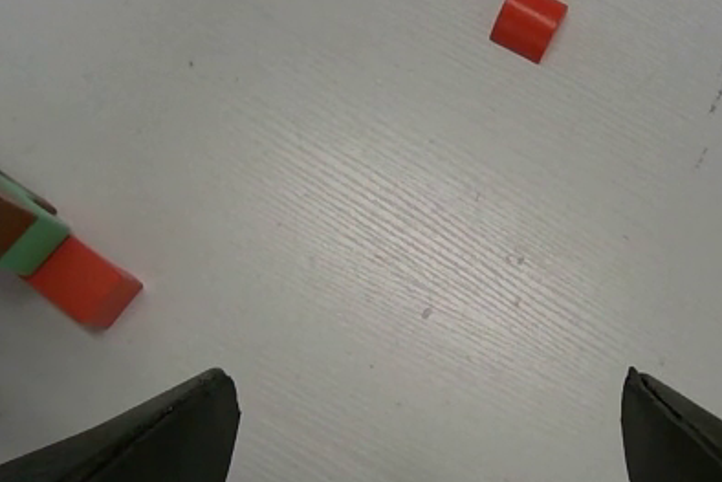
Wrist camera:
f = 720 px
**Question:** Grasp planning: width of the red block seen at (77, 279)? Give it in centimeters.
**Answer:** It's about 4.1 cm across.

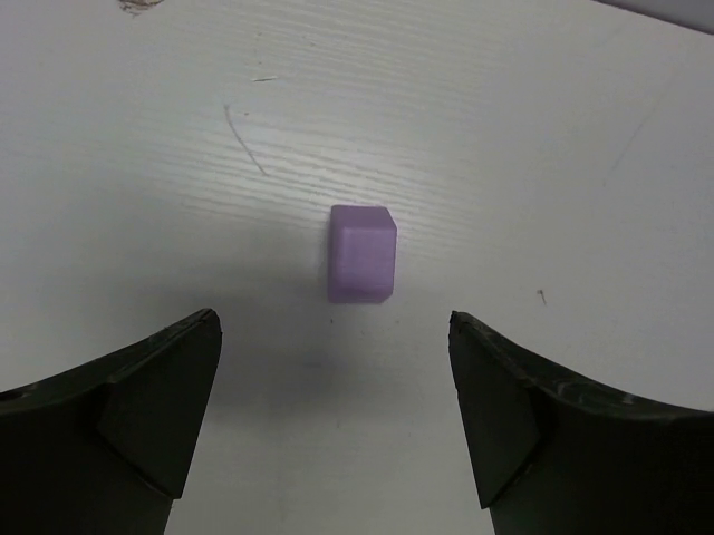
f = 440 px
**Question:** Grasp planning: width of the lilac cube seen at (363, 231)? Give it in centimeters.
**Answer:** It's about 3.2 cm across.

